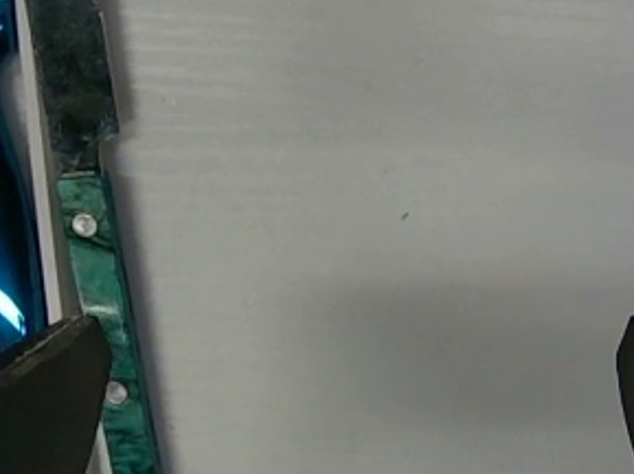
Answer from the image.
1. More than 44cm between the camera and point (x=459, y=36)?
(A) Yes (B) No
B
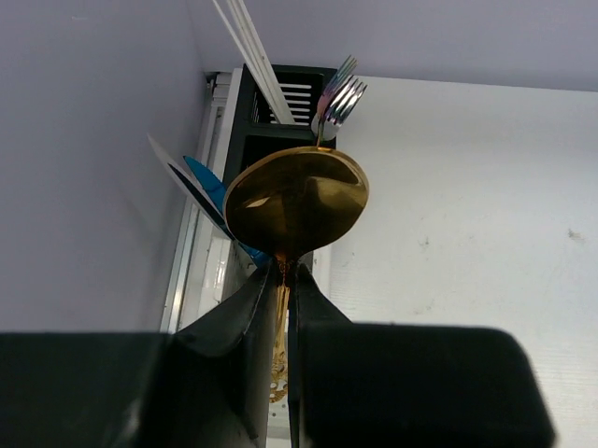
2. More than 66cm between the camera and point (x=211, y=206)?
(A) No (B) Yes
A
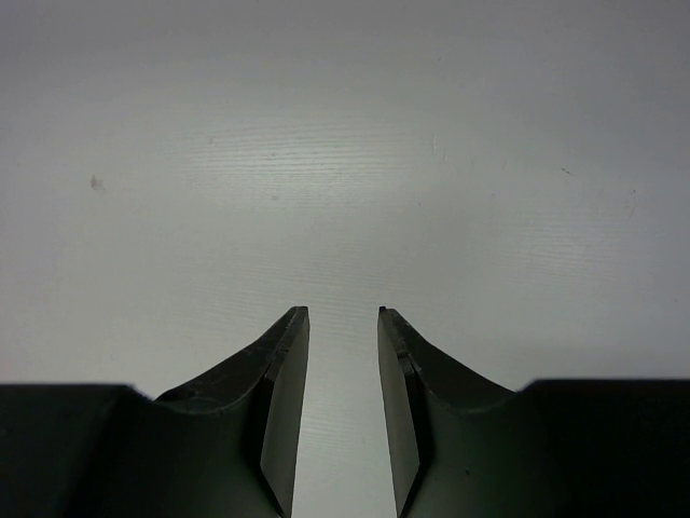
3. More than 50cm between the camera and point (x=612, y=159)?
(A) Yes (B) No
B
